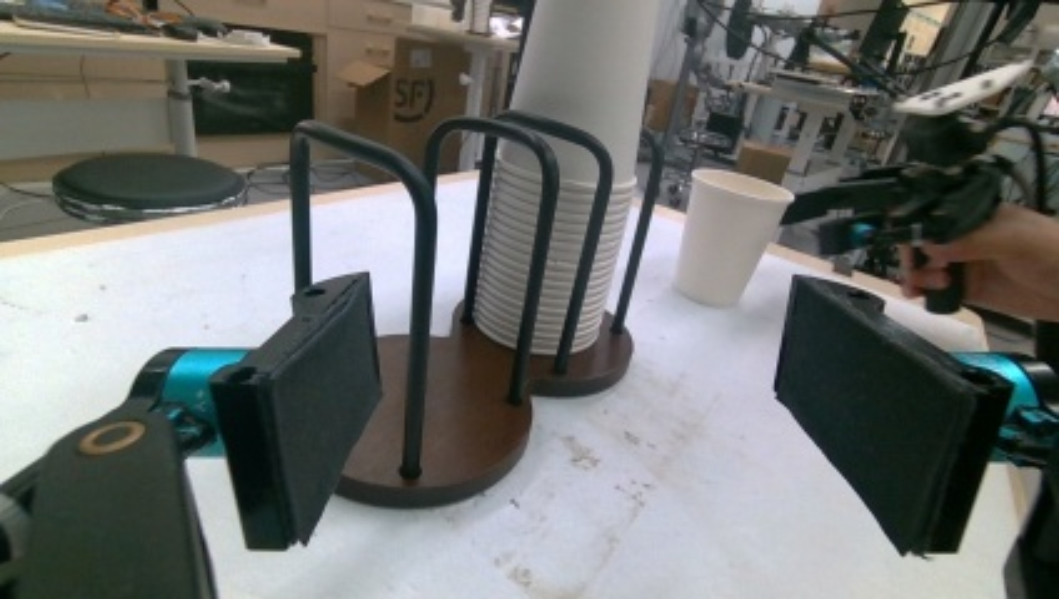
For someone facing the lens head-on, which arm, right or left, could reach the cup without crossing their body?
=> left
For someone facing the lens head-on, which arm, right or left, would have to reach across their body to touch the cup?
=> right
